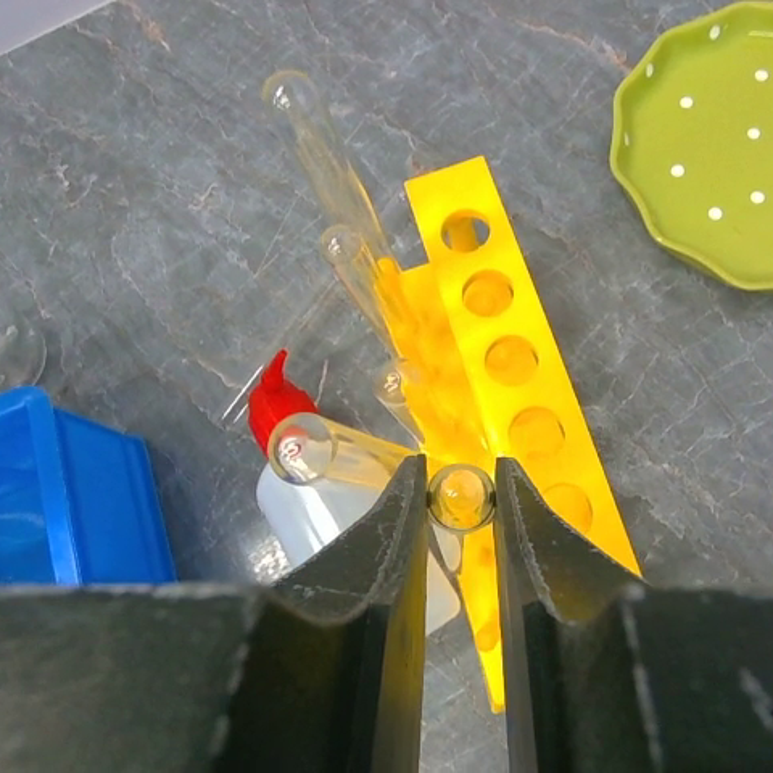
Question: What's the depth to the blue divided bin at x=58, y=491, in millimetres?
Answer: Looks like 263 millimeters.

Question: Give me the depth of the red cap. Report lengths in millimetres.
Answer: Roughly 312 millimeters.

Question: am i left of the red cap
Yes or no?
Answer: No.

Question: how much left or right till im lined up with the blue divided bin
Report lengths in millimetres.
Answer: I'd say 172 millimeters left.

